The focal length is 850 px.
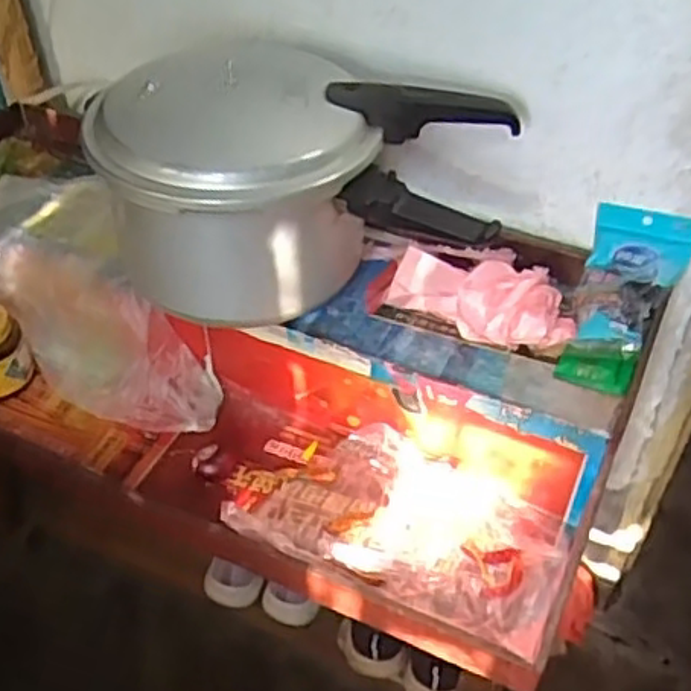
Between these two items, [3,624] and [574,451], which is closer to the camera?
[574,451]

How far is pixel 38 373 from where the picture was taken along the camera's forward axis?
1018mm

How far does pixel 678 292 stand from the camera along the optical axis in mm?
908

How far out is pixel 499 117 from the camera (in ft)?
2.682

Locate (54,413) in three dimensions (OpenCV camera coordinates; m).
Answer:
(-0.343, 0.079, 0.985)

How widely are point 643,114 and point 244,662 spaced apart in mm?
903

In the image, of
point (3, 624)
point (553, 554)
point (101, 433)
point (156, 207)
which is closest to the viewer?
point (156, 207)

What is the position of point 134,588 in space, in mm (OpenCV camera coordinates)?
(-315, 362, 1259)

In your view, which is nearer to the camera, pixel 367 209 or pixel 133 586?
pixel 367 209

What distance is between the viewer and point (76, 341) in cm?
99.4

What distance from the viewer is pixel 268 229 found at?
76.9 centimetres

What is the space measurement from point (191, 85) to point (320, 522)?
45.1 centimetres

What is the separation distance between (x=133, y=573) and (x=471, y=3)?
0.918 m

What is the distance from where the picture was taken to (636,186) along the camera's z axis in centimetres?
87.2

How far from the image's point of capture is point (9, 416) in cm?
97.1

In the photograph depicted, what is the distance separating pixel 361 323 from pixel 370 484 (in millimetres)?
169

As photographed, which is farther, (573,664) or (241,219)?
(573,664)

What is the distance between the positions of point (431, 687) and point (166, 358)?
22.48 inches

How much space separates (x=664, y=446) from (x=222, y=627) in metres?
0.663

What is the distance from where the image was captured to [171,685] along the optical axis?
47.68 inches

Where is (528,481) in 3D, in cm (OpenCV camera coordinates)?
(18.5, 13.8, 87.6)

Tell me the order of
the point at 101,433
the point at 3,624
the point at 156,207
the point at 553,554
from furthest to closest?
1. the point at 3,624
2. the point at 101,433
3. the point at 553,554
4. the point at 156,207

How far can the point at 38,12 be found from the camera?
3.917 ft
